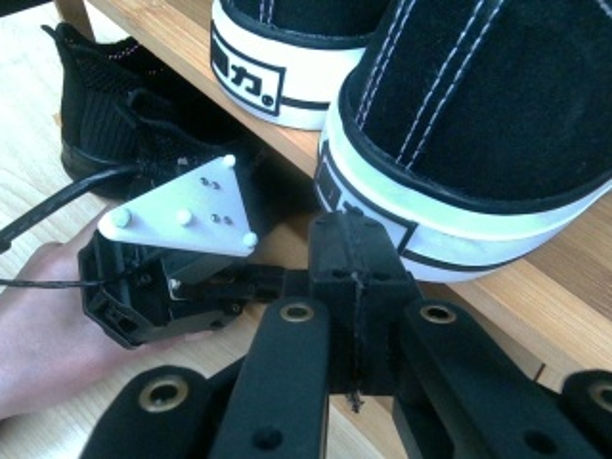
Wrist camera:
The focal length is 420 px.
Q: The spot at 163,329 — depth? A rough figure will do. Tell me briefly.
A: About 8 in from the camera.
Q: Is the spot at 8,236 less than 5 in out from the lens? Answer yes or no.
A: no
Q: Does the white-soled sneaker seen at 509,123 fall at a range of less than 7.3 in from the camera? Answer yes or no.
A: yes
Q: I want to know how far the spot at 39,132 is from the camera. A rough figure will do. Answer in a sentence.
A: Its depth is about 15 in.
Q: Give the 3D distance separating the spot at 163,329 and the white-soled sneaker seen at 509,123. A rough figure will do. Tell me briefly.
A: Looks like 7 in.
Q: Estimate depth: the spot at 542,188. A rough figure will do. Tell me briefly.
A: Maybe 4 in.
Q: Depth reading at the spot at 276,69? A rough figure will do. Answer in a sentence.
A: That's 5 in.
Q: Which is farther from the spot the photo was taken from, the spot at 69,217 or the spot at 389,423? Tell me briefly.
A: Probably the spot at 69,217.
